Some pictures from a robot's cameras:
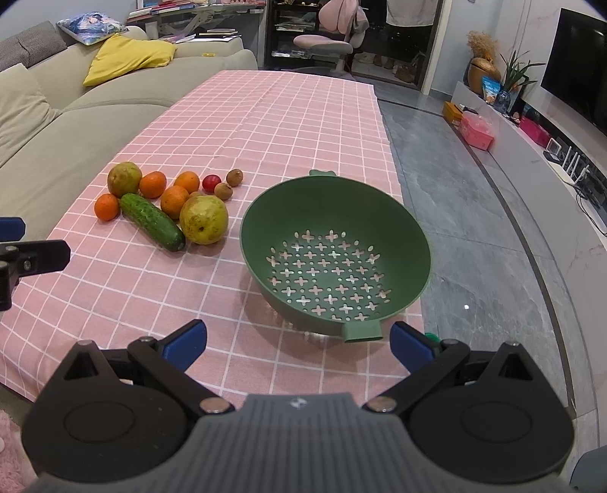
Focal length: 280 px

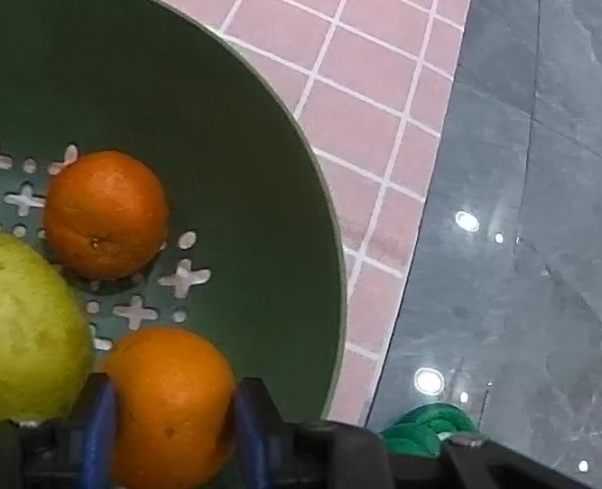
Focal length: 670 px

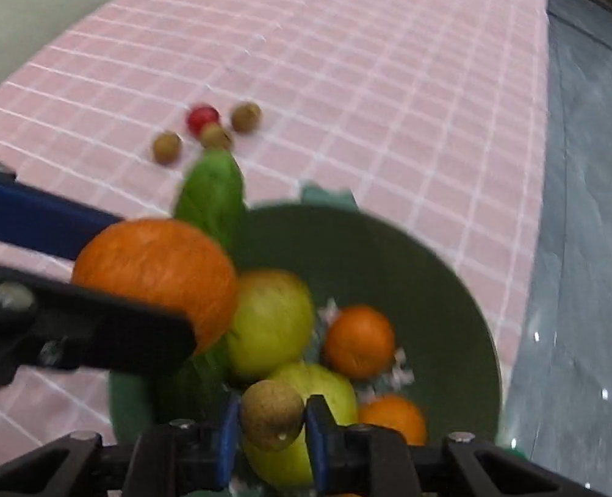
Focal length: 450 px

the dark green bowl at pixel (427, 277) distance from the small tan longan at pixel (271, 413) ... 147 mm
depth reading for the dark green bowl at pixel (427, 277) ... 255 mm
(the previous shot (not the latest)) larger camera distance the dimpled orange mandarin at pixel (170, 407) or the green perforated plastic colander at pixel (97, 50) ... the green perforated plastic colander
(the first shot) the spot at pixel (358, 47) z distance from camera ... 1819 mm
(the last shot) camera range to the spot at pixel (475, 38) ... 569 mm
